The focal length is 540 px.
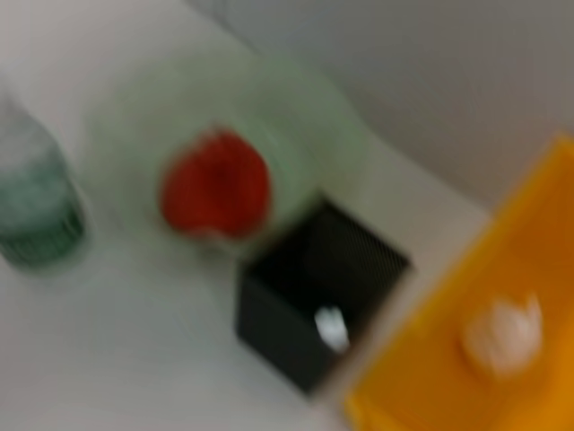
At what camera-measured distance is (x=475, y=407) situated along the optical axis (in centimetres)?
36.2

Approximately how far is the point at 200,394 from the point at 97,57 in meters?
0.322

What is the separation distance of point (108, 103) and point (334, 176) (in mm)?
190

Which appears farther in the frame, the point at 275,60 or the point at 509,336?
the point at 275,60

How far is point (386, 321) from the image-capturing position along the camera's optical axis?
392 millimetres

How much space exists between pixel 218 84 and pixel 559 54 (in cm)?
26.4

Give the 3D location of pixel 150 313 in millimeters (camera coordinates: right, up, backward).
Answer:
(-97, -66, -369)

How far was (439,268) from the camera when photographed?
41.9cm

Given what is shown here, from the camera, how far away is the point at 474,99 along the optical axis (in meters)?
0.412

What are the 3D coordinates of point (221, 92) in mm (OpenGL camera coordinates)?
(-62, 108, -473)

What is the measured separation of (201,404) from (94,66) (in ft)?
1.033

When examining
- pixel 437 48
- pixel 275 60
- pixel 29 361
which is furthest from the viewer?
pixel 275 60

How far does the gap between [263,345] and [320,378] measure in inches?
1.76

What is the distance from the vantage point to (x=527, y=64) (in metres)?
0.368

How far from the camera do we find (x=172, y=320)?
0.369 metres

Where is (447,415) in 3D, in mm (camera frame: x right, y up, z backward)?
(100, -129, -357)

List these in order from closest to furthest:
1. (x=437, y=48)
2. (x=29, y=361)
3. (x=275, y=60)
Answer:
(x=29, y=361), (x=437, y=48), (x=275, y=60)

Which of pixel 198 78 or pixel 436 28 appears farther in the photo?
pixel 198 78

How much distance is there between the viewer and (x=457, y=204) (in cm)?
45.5

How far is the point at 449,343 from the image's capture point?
1.256 ft

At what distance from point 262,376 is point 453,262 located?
6.85 inches

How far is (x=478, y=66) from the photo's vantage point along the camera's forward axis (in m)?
0.393

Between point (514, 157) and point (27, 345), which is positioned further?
point (514, 157)
